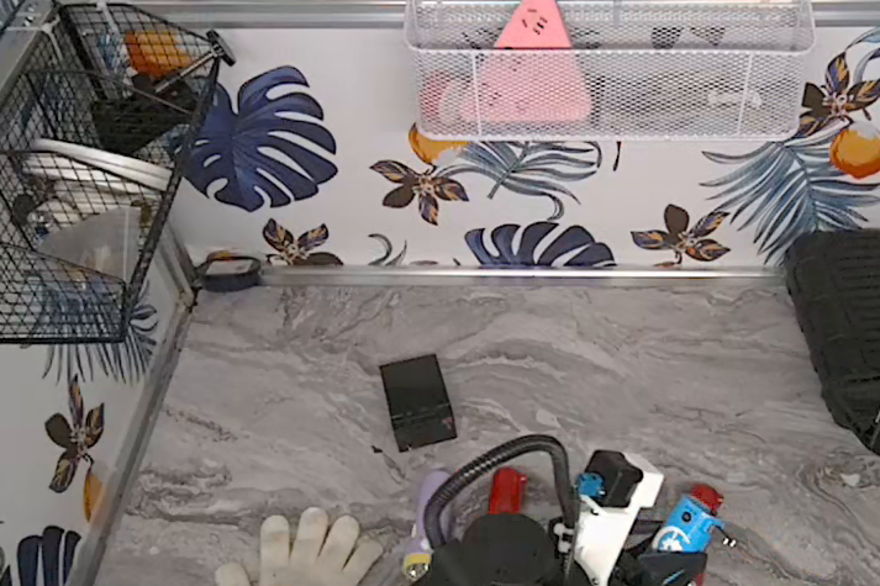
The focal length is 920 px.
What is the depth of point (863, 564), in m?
0.980
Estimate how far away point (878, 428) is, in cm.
68.5
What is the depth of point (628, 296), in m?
1.224
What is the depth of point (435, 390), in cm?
107.4
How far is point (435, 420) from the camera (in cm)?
104.4
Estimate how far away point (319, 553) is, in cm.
97.9
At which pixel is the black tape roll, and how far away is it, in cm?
(221, 270), 124.7 cm
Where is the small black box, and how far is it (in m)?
(415, 390), 1.074 m
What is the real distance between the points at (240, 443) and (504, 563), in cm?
62.5
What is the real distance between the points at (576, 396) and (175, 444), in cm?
47.6
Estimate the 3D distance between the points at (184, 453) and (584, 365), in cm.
48.3
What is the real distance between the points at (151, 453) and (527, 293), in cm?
50.0
